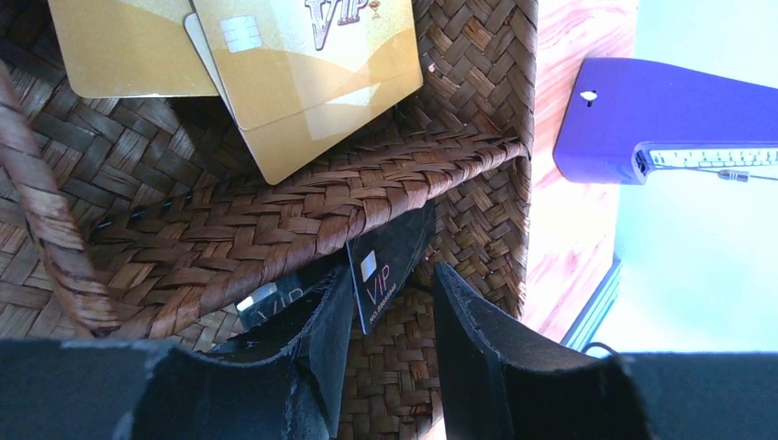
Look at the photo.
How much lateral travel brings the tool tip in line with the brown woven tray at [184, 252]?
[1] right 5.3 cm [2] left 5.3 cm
[2] left 5.3 cm

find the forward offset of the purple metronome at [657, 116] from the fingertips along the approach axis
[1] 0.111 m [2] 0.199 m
[2] 0.199 m

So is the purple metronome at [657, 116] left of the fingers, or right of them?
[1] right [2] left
[1] right

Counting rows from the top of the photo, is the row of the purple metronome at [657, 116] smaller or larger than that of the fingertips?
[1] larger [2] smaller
[2] smaller

